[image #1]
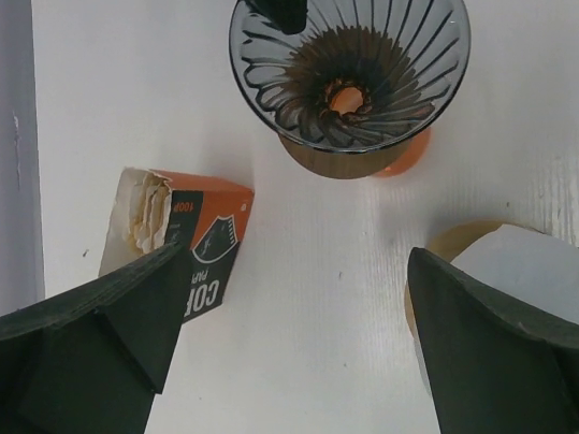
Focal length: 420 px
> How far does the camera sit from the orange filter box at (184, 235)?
359 mm
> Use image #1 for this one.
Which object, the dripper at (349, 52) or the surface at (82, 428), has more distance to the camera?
The dripper at (349, 52)
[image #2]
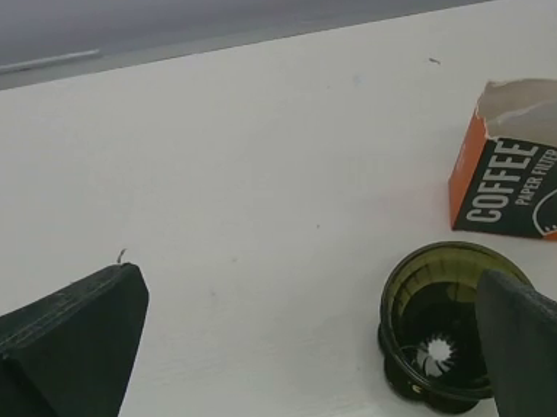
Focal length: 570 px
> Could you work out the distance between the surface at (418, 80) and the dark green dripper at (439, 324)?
258 mm
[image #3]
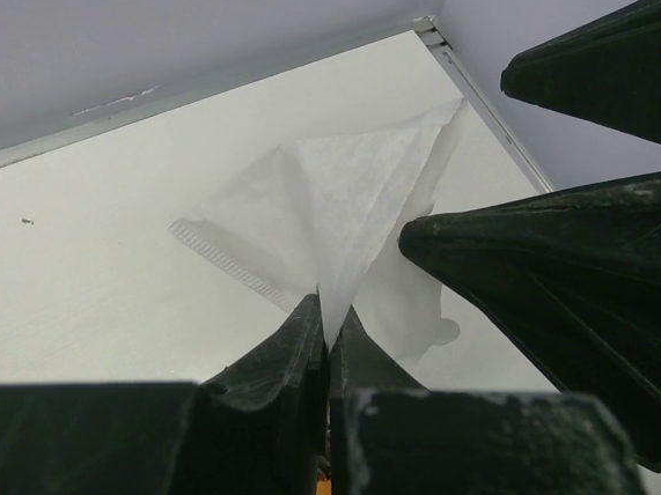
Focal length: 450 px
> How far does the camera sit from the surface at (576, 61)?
138 mm
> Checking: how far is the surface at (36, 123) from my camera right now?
513 mm
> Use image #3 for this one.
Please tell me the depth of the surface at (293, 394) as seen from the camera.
69 mm
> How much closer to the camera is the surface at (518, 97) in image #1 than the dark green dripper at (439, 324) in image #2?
68 mm
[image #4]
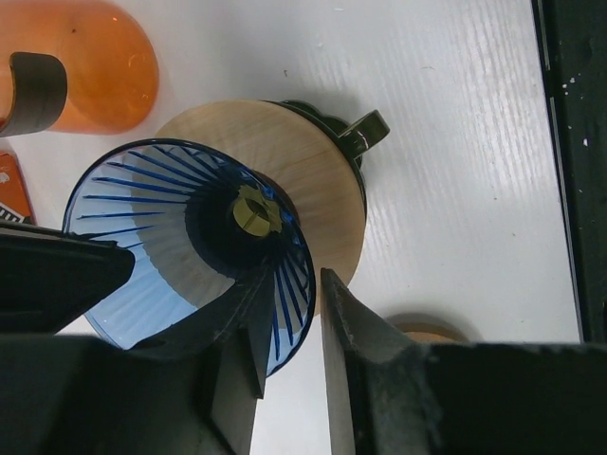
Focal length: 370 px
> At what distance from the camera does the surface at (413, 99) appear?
231 mm
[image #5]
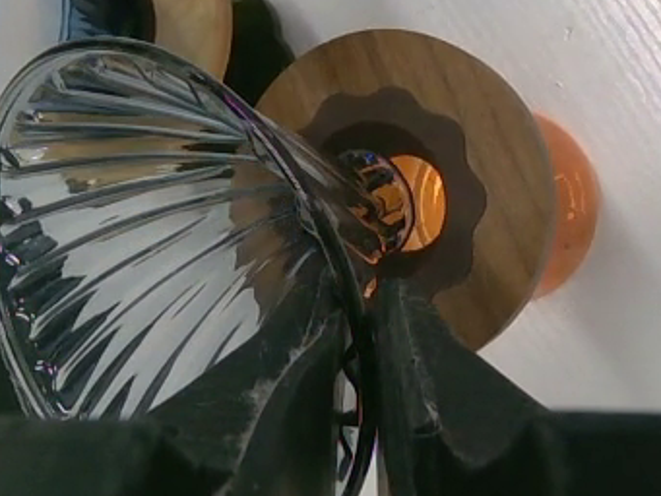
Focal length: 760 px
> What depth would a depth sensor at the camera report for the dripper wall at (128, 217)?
196 mm
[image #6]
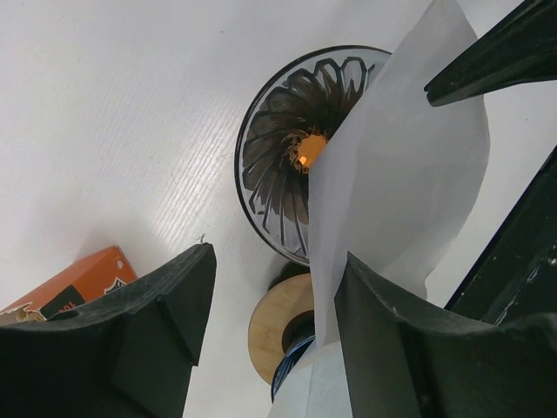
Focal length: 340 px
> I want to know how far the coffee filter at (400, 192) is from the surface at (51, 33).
357 mm
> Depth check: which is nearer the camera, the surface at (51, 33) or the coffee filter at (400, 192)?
The coffee filter at (400, 192)
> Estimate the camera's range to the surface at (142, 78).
333 mm
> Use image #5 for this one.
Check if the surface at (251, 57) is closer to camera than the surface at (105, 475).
No
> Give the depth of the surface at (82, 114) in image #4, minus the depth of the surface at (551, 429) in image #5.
184 mm
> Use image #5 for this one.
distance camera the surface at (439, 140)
204 mm
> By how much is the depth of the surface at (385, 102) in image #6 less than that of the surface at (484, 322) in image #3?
397 mm
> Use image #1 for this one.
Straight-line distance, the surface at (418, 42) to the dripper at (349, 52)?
51 mm
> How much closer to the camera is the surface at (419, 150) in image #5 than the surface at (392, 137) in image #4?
32 mm
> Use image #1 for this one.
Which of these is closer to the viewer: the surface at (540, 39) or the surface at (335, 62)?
The surface at (335, 62)
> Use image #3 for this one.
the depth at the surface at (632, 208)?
76 mm
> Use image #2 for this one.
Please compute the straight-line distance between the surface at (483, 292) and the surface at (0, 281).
439 mm
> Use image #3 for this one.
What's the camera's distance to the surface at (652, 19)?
120 mm
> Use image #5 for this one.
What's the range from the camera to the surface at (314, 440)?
97 mm
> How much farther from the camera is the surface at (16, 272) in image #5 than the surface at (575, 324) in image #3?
88 mm
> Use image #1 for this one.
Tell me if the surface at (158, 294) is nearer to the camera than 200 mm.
Yes
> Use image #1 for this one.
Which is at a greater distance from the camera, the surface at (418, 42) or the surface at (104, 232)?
The surface at (104, 232)
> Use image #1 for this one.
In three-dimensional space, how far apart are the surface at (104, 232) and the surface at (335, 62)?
388 mm
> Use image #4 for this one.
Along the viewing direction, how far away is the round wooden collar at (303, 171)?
163 mm
